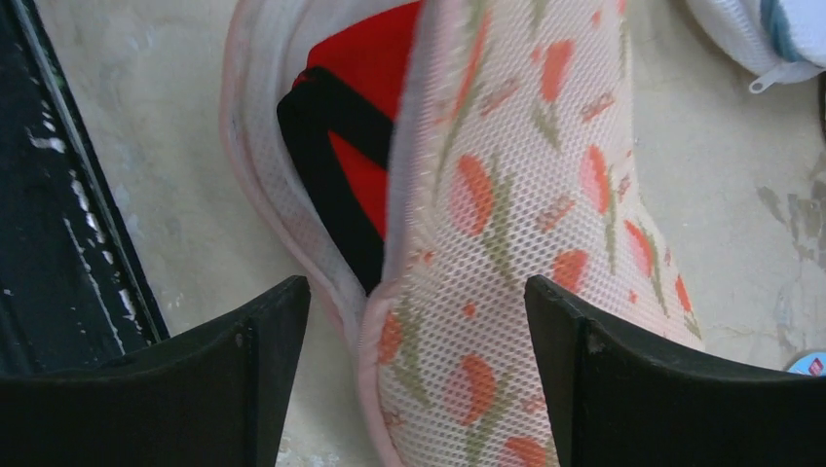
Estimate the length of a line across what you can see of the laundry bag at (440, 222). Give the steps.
Real size ≈ 16.8 cm
Endpoints: (294, 256), (636, 177)
Size in the image = sqrt((636 - 294)^2 + (256 - 177)^2) = 351 px
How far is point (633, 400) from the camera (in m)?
0.076
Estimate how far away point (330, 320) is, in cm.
20.8
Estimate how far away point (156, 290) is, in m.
0.189
